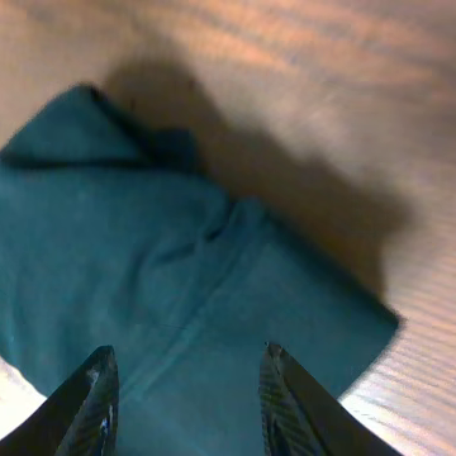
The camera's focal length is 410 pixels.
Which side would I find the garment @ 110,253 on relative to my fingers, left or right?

Left

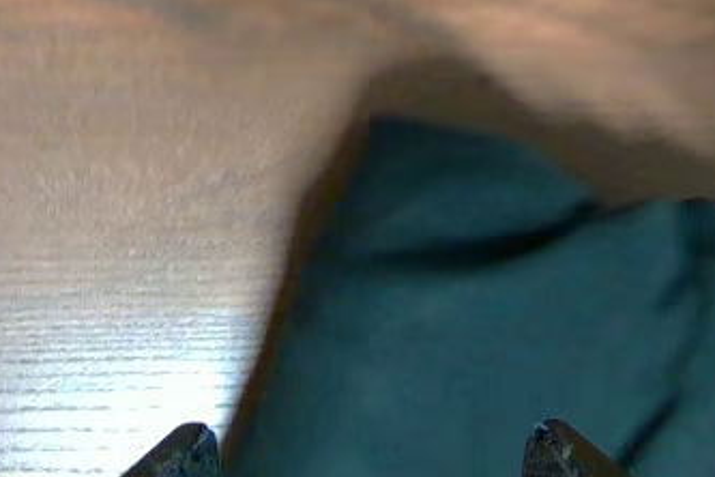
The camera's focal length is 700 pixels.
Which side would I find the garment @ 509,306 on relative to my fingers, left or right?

Right

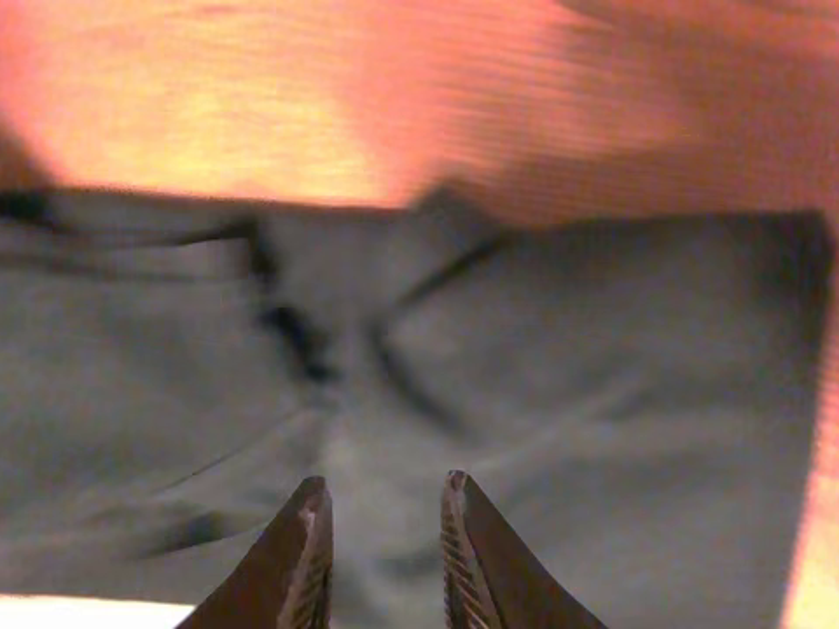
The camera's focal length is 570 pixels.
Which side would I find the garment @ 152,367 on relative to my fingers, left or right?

Left

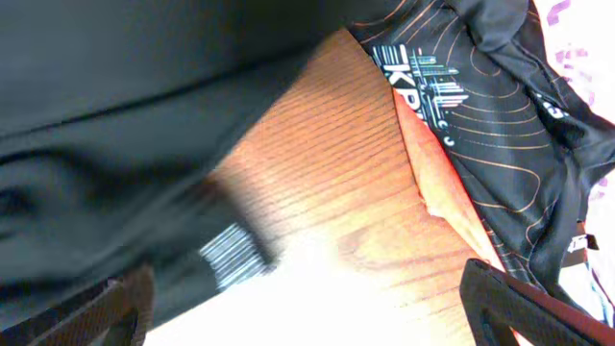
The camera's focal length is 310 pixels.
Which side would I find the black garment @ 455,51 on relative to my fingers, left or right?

Right

